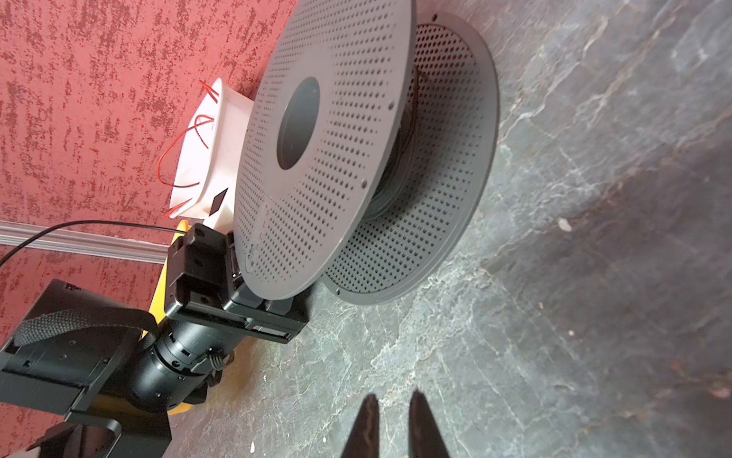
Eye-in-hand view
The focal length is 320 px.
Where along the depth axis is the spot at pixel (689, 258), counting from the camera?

The spot at pixel (689, 258) sits about 9.5 cm away.

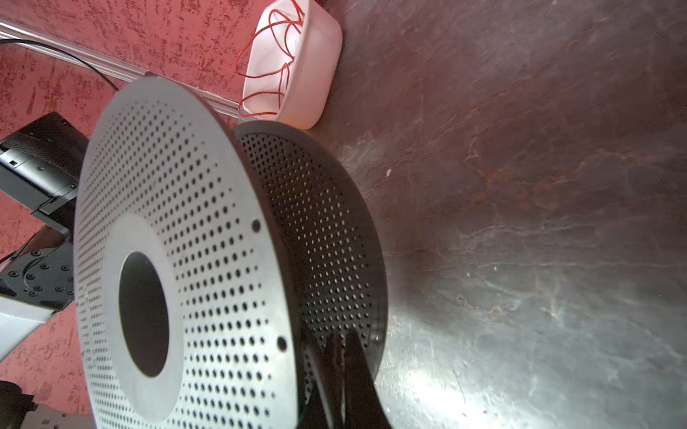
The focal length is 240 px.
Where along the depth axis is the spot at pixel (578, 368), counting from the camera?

The spot at pixel (578, 368) sits about 12.3 cm away.

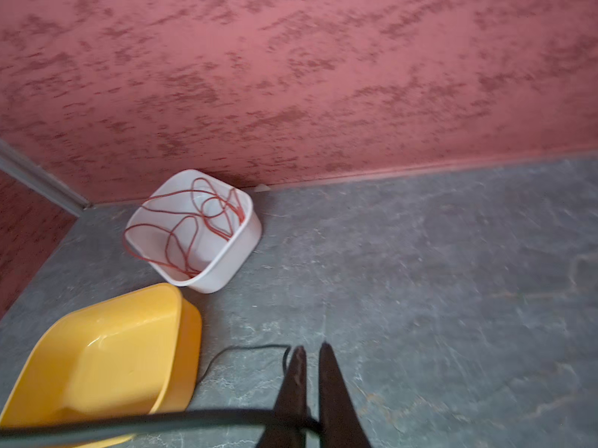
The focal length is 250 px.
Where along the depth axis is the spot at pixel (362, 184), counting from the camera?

The spot at pixel (362, 184) sits about 42.6 cm away.

